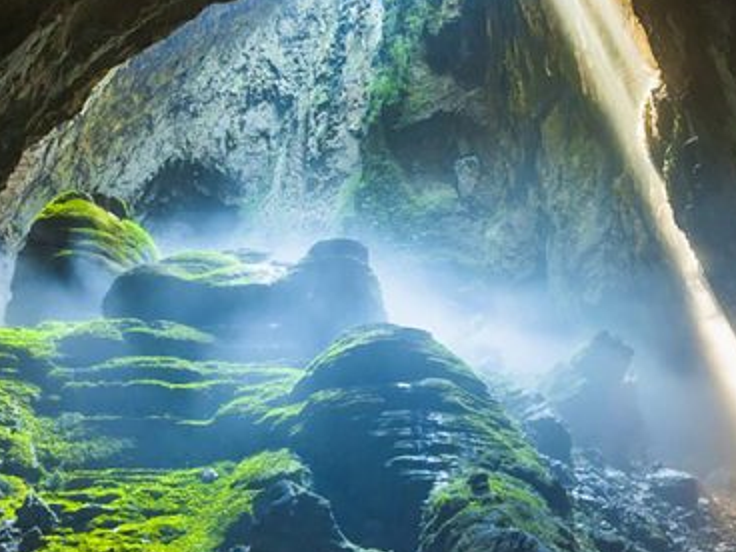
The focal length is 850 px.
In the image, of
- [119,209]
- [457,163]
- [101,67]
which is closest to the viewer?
[101,67]

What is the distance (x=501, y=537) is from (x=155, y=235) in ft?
150

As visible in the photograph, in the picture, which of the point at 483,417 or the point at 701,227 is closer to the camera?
the point at 701,227

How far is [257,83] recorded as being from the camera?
214ft

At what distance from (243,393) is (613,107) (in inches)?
668

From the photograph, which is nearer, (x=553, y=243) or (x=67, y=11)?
(x=67, y=11)

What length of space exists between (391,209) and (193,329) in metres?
26.3

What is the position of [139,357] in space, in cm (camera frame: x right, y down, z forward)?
(-767, 273, 2927)

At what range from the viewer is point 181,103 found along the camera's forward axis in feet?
203

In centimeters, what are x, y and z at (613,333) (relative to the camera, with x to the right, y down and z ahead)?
(1191, 277, 4041)

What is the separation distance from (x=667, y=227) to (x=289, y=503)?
1711cm

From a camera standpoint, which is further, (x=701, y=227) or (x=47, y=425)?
(x=47, y=425)

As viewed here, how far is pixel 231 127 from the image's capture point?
62.8 metres

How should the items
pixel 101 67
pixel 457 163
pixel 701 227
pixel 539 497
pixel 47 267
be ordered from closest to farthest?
pixel 101 67, pixel 701 227, pixel 539 497, pixel 47 267, pixel 457 163

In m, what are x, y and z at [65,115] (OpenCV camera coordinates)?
(-4.50, -2.41, 13.06)

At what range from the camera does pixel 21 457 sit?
2234cm

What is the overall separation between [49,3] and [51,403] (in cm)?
1867

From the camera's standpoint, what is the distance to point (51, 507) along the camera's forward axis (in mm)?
20228

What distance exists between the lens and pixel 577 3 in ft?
105

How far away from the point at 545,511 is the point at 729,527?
7.61 m

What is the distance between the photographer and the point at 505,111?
47.1 meters

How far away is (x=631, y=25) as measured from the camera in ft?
76.9

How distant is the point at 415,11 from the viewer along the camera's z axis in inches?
2370
